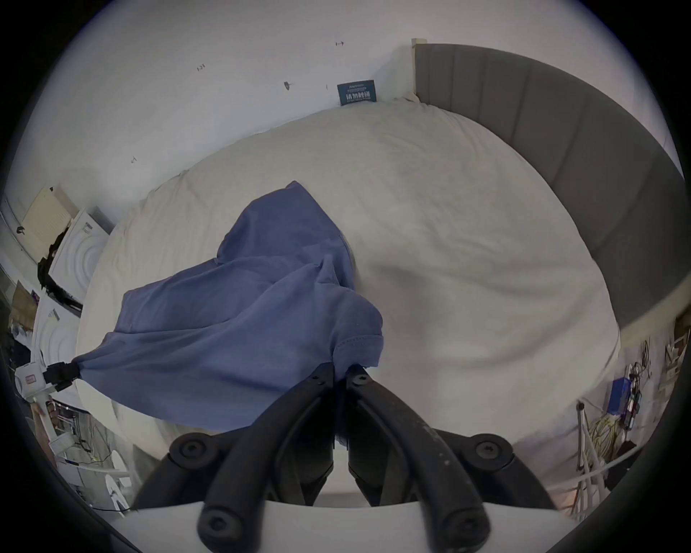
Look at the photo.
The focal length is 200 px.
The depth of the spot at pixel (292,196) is 0.36 m.
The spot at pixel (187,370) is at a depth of 0.22 m.
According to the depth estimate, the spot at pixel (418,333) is 0.23 m from the camera.
